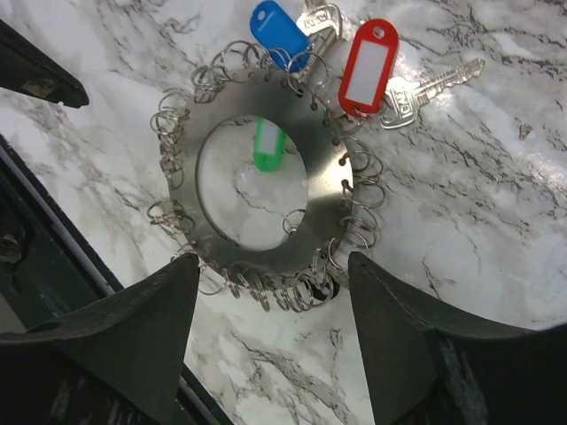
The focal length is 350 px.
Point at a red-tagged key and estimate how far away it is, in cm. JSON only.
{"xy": [375, 44], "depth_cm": 17.6}
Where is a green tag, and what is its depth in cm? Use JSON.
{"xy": [270, 136], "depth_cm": 21.1}
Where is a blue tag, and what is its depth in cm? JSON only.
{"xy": [275, 30], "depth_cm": 19.7}
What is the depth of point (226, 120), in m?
0.227
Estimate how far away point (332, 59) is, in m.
0.191
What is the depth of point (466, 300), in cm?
18.0
